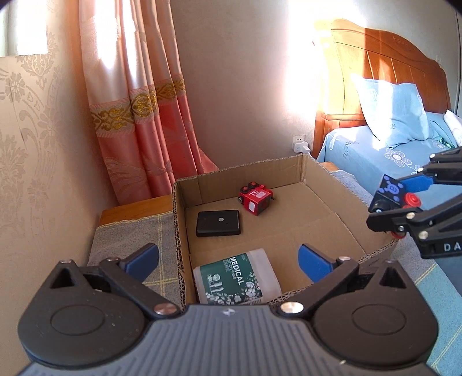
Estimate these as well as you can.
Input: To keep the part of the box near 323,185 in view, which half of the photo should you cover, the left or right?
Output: Left
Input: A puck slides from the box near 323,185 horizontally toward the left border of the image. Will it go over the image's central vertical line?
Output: Yes
